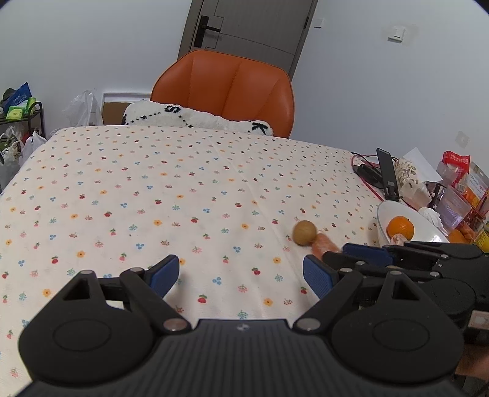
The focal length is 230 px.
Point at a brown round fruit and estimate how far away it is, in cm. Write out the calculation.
Pixel: (304, 232)
Opposite edges: (304, 220), (304, 245)
Apparent size = 245 - 220 = 25 px
True size ≈ 2.6 cm
Distance from the camera = focal length × true size / apparent size = 230 × 2.6 / 25 = 23.9 cm
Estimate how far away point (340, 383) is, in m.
0.035
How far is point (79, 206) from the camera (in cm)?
19.1
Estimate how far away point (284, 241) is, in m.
0.234
